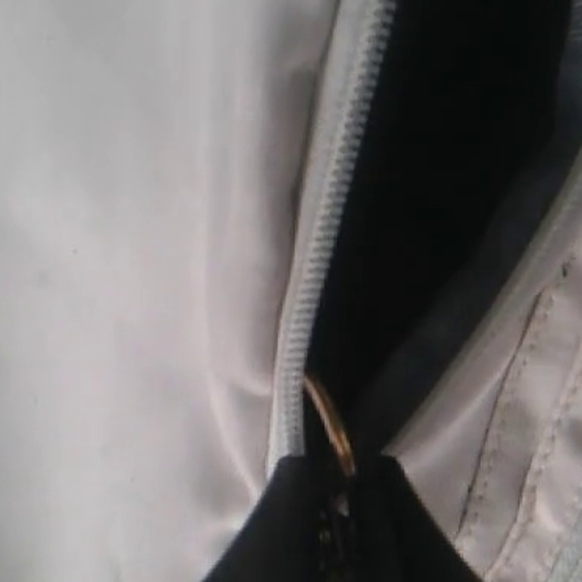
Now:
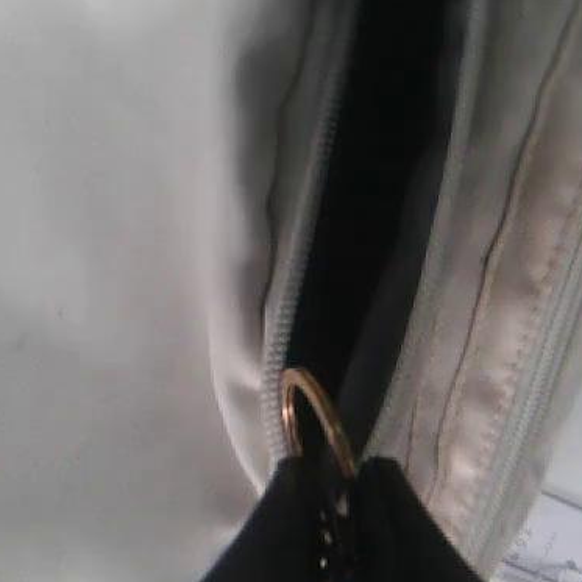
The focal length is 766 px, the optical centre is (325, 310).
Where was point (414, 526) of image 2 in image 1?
on the gripper
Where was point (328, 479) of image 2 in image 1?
on the gripper
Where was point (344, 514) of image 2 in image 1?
on the gripper
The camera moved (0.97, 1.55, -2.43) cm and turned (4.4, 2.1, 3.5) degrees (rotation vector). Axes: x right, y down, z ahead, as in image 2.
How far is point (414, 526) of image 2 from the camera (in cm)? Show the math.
In image 1: it moves with the camera, so can't triangulate
Depth by eye ≈ 9.3 cm
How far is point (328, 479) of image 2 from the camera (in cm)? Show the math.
In image 1: it moves with the camera, so can't triangulate
Depth by eye ≈ 10.7 cm
